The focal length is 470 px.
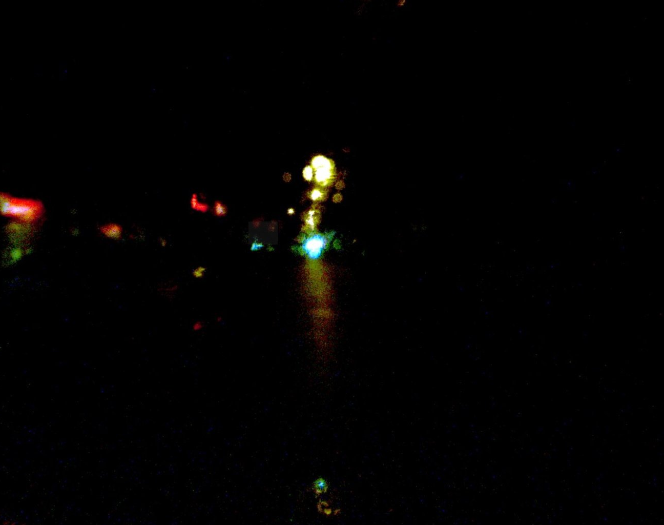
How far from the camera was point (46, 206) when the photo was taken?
18.1 metres

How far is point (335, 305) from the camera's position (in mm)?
12011

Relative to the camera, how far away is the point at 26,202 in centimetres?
1693

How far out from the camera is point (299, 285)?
684 inches
